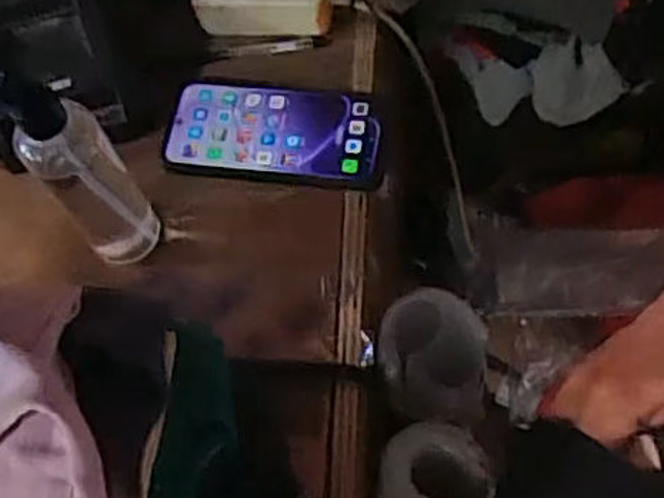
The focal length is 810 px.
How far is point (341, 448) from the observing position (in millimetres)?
529

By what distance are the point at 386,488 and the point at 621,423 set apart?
0.332m

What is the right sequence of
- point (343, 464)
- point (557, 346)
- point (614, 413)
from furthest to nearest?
point (557, 346) > point (343, 464) > point (614, 413)

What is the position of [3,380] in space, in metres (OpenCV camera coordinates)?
(-0.085, 0.034, 0.216)

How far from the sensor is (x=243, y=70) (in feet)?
2.189

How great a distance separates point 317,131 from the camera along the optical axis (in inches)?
24.20

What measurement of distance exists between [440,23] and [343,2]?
221 millimetres

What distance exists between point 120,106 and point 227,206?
115 mm

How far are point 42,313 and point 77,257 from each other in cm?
34.2

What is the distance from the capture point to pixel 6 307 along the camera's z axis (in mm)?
253

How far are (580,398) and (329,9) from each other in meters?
0.420

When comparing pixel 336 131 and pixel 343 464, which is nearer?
pixel 343 464

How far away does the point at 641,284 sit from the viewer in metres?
0.951

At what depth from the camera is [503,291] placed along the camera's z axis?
97.3 centimetres

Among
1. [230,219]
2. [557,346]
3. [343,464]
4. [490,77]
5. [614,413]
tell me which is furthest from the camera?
[557,346]

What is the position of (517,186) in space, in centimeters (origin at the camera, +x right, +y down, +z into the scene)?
(26.1, -8.8, 113.2)

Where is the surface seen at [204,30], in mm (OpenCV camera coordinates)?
(-101, -174, 667)

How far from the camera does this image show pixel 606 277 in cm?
95.8

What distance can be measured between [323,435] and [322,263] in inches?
4.77

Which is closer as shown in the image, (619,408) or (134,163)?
(619,408)

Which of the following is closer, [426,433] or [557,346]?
[426,433]

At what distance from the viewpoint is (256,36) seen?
2.189 feet

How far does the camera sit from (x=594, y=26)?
0.904 metres
